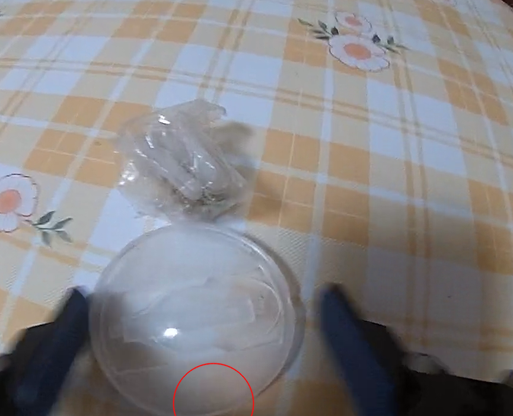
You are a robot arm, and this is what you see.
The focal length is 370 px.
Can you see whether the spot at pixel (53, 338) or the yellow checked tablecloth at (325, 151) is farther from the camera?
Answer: yellow checked tablecloth at (325, 151)
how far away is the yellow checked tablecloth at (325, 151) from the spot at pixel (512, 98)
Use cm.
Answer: 17.0
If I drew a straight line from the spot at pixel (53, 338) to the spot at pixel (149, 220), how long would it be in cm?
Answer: 6.6
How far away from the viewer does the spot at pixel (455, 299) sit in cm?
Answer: 13.1
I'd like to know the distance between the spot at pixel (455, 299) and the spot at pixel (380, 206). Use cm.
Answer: 5.2
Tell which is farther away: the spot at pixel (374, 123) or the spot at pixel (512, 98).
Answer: spot at pixel (512, 98)
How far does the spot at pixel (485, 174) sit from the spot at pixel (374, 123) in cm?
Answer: 6.8
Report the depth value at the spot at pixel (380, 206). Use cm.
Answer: 15.0
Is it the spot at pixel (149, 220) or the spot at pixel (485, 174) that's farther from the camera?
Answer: spot at pixel (485, 174)
